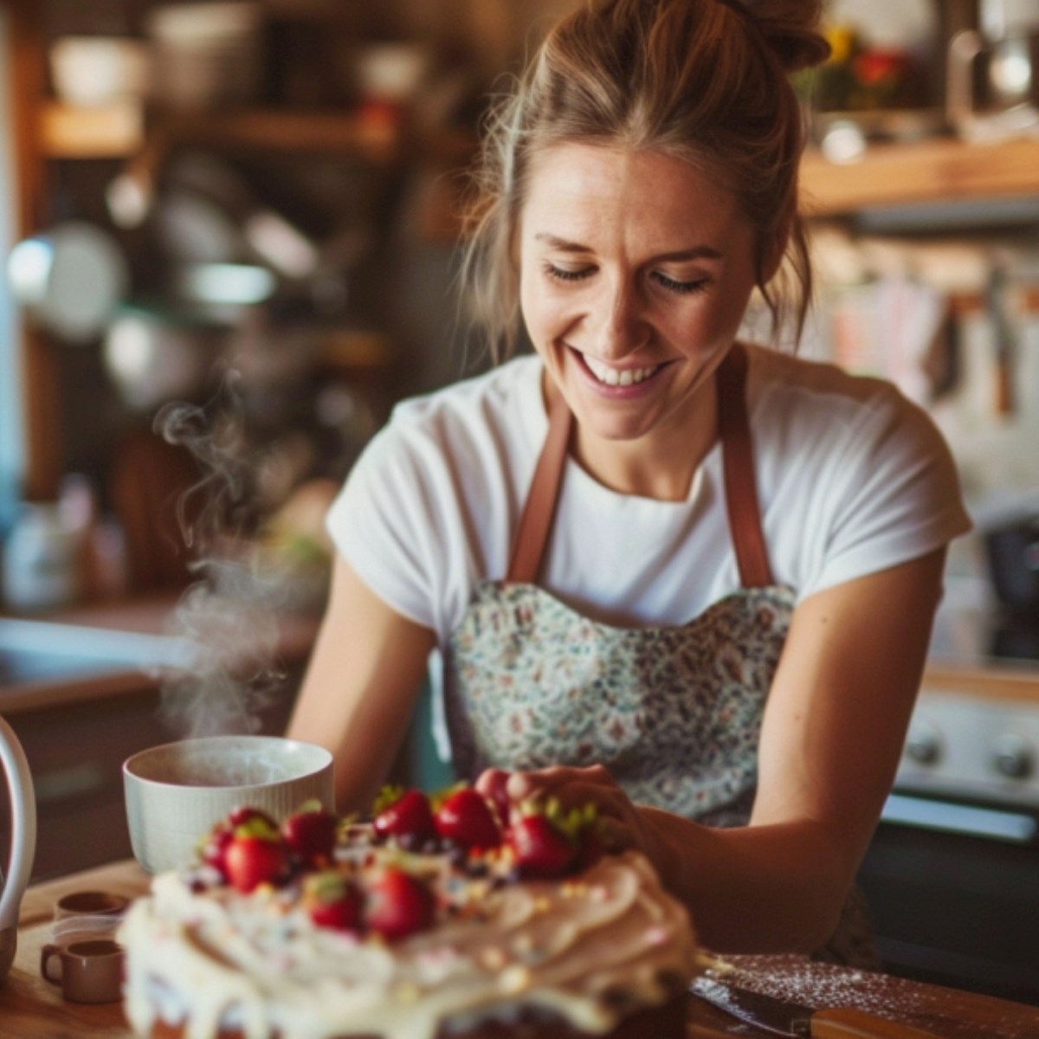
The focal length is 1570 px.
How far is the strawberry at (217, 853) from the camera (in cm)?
91.1
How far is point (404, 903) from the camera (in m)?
0.82
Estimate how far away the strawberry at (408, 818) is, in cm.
95.2
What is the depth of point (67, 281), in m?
3.16
